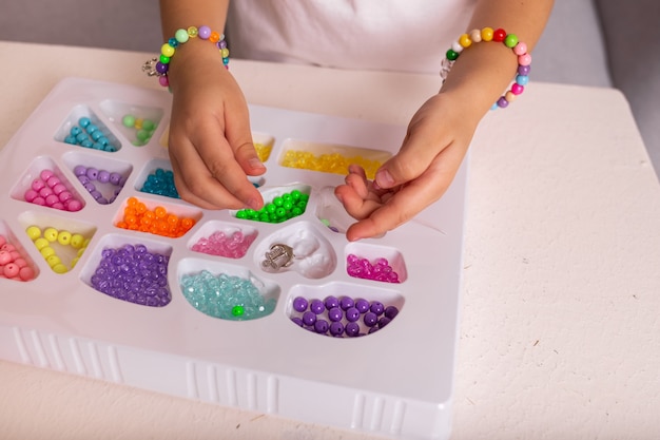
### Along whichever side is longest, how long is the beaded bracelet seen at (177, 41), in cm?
around 5.8 cm

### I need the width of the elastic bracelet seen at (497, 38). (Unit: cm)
around 5.3 cm

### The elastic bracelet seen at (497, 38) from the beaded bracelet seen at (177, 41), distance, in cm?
around 20.7 cm

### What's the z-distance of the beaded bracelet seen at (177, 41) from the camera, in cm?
around 69.4 cm

